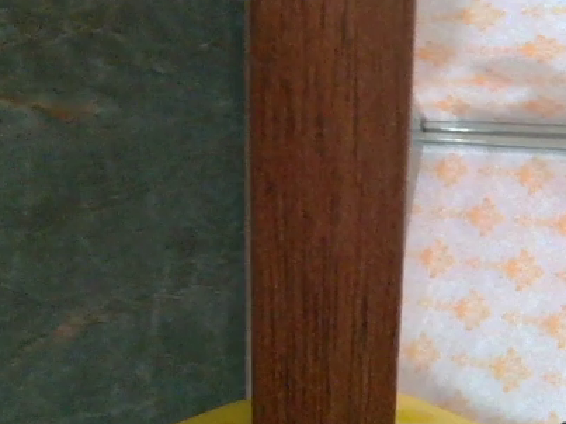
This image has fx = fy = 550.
1. Given the spot at column 556, row 302 and the spot at column 141, row 153, return the one farther from the camera.
spot at column 556, row 302
2. How much distance separates the camera from the spot at column 58, row 240? Measure in meters.
0.256
3. Does the spot at column 184, row 376 appear closer to the camera than the spot at column 51, row 31 in this picture?
No
4. Could you estimate how far the spot at column 66, row 254 is from the camera? Measure in meters.
0.261
5. Estimate the real-world distance between the spot at column 184, row 376 and the spot at column 445, row 118. Measure in meters.
0.625
6. Find the distance between the spot at column 141, row 153 and the spot at column 58, row 240. Measure in meters.
0.066
